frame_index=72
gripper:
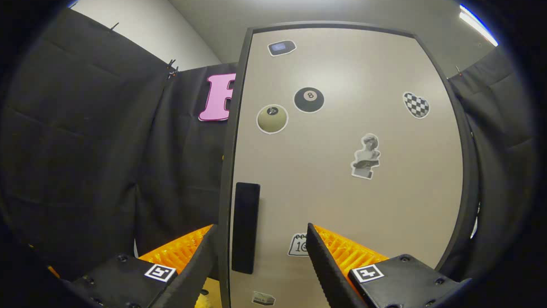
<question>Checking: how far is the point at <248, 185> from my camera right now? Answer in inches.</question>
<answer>approx. 8.3 inches</answer>
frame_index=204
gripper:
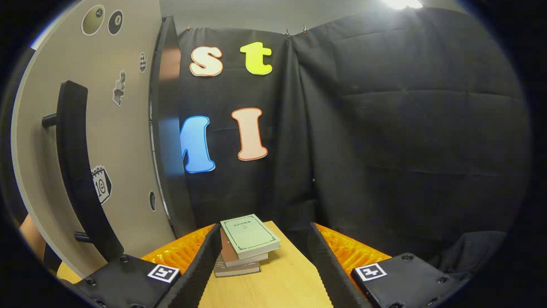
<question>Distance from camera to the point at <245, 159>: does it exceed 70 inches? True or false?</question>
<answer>false</answer>
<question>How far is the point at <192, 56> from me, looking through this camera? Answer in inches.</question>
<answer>approx. 28.1 inches</answer>
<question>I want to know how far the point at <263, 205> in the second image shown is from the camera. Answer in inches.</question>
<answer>approx. 35.0 inches</answer>
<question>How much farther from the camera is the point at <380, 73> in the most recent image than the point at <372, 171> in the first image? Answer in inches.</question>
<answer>15.9 inches</answer>
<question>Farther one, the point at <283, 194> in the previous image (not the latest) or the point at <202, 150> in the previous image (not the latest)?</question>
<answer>the point at <202, 150> in the previous image (not the latest)</answer>
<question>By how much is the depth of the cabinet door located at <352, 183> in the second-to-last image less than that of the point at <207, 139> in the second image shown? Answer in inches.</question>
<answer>22.0 inches</answer>
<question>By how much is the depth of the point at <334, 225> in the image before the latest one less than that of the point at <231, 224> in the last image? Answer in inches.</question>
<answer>17.5 inches</answer>
